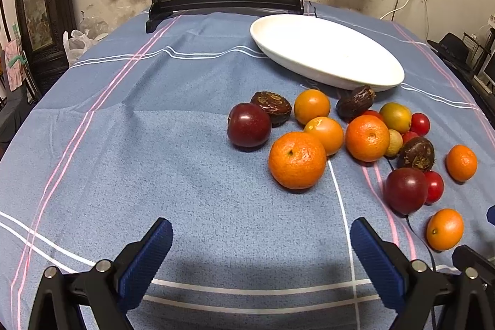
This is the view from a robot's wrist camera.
Exceeds 1 inch in width: the small orange near x=296, y=159?
Yes.
What distance separates the white plate from the camera, in inches?
Around 12.8 inches.
the depth at the small orange near x=296, y=159, in inches?
Around 5.9 inches.
In the actual world, the small orange near x=296, y=159 is how far from the white plate near x=330, y=53, in inches?
Around 10.5 inches.
